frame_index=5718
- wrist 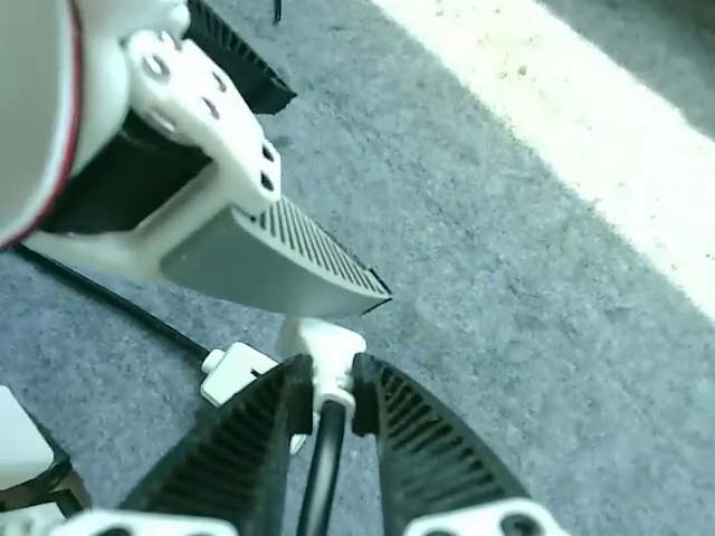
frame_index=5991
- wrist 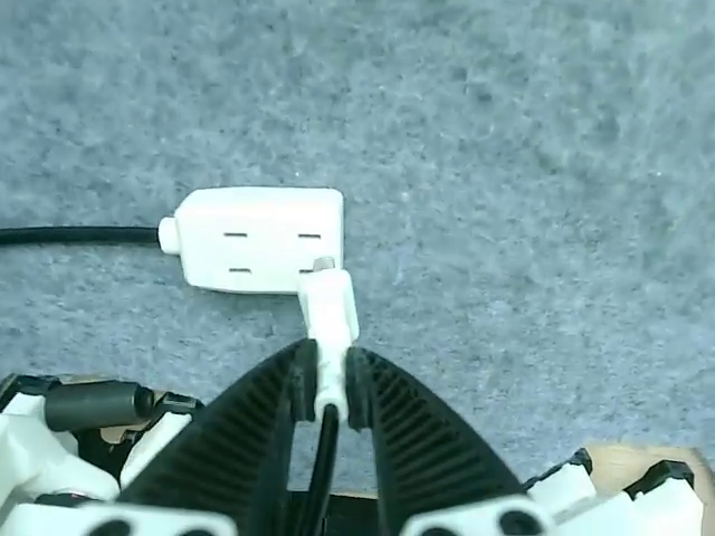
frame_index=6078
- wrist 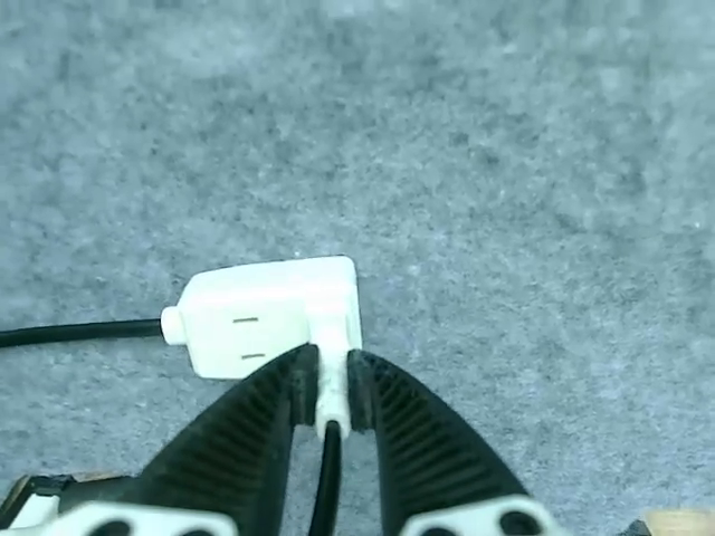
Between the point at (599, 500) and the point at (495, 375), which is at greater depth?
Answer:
The point at (599, 500)
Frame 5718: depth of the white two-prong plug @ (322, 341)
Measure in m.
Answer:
Approx. 0.133 m
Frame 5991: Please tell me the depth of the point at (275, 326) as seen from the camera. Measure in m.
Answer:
Approx. 0.185 m
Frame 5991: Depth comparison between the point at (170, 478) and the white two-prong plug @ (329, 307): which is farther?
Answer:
The white two-prong plug @ (329, 307)
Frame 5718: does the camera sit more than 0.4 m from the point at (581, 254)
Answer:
Nope
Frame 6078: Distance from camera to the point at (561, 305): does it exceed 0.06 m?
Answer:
Yep
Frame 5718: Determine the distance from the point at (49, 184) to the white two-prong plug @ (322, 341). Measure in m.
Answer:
Approx. 0.072 m
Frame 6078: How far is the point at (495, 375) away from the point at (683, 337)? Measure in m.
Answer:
Approx. 0.055 m
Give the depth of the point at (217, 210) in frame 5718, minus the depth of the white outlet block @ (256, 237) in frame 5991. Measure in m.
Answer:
-0.049 m
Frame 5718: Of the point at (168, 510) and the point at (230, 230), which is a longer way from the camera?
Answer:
The point at (230, 230)
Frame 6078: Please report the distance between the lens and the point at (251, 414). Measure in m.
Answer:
Approx. 0.100 m
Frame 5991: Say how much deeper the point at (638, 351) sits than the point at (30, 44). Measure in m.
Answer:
Approx. 0.066 m
